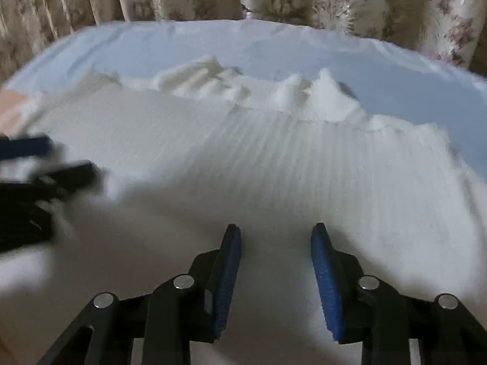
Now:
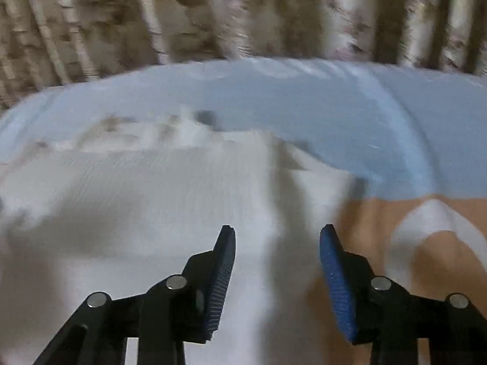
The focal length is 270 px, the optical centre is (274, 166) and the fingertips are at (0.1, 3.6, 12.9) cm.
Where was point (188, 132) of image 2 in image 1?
[337, 104]
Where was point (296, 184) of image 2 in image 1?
[472, 193]
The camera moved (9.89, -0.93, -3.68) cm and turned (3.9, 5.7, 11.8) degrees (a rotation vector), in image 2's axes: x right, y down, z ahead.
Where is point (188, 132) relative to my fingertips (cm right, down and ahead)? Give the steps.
Same point in image 1: (337, 104)
Lens distortion: small
Without the rotation = (337, 104) rotated by (-3.9, -5.7, -11.8) degrees = (297, 115)
Disparity in x = 297 - 188 = 109 px
Pixels from centre = 297 - 274 = 23 px
Depth = (focal length * move right - pixels from centre * move ahead) / disparity = (270 * 9.89 - 23 * (-3.68)) / 109 = (2670.3 - (-84.64)) / 109 = 2754.94 / 109 = 25.3 cm
Right of the camera ~ -8.4 cm
Down from the camera ~ -3.3 cm
From the fingertips = (right, down, depth) - fingertips = (-8.4, -3.3, 25.3) - (0.1, 3.6, 12.9) = (-8.5, -6.9, 12.4) cm
Between the fingers? no
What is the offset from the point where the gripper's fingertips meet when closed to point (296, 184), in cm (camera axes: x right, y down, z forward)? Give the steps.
Same point in image 1: (472, 193)
Lens distortion: too large to triangulate
Depth ~ 18.9 cm
Right of the camera = (x - centre x) * depth / focal length = (296 - 274) * 18.9 / 270 = 1.5 cm
Down from the camera = (y - centre y) * depth / focal length = (184 - 166) * 18.9 / 270 = 1.3 cm
From the fingertips = (right, down, depth) - fingertips = (1.5, 1.3, 18.9) - (0.1, 3.6, 12.9) = (1.4, -2.3, 6.0) cm
Between the fingers? no
